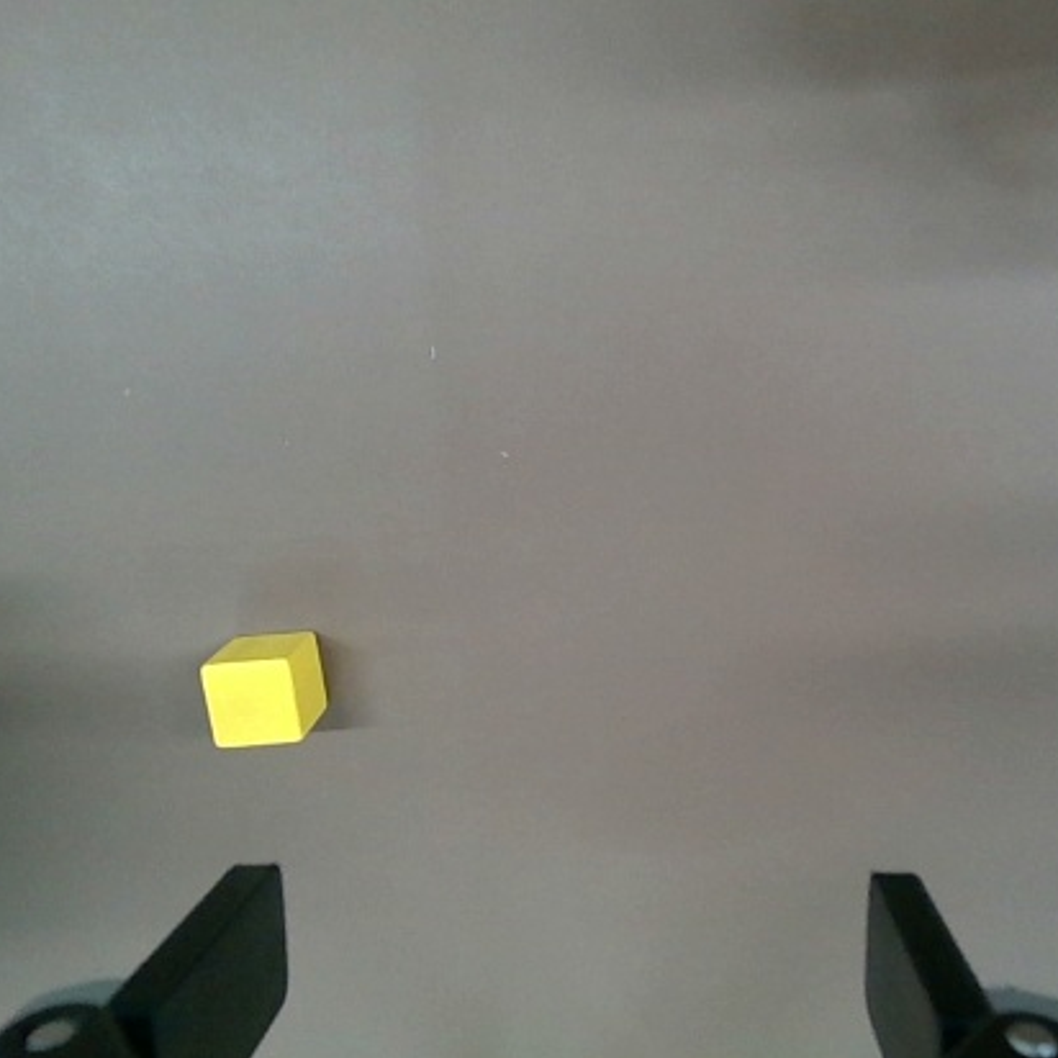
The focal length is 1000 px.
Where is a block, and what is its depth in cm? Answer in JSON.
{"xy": [268, 692], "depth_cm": 53.8}
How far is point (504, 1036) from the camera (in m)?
0.65
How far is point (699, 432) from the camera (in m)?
0.56
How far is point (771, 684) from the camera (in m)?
0.59
